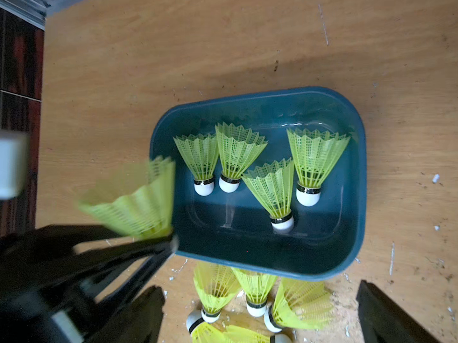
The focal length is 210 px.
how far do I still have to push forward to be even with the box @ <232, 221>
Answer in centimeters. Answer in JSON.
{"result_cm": 17.0}
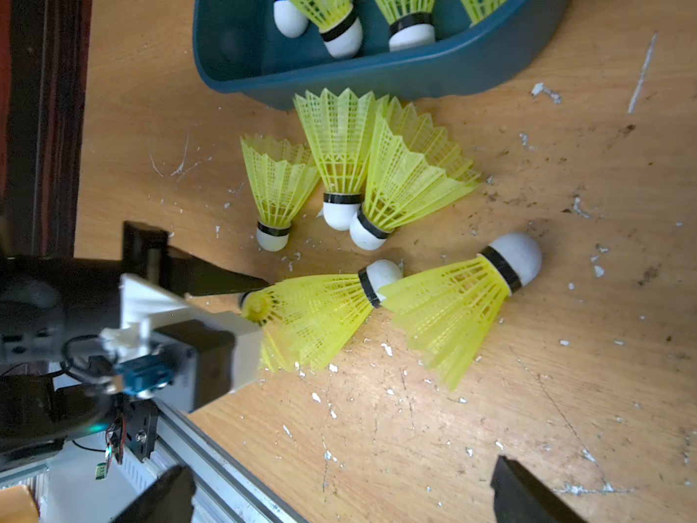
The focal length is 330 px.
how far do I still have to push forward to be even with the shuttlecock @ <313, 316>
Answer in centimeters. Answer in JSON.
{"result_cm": 13.3}
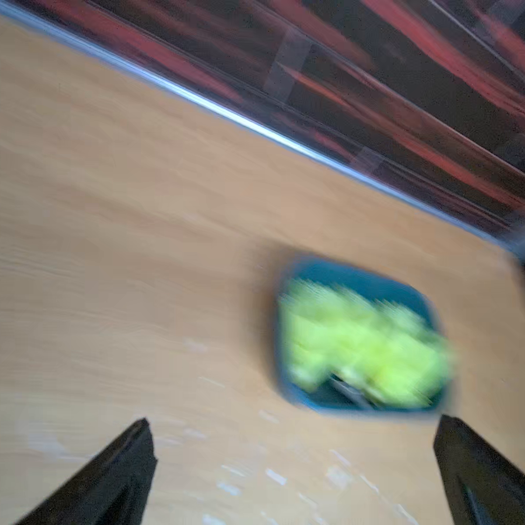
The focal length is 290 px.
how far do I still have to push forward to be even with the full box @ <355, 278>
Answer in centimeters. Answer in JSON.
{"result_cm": 28.5}
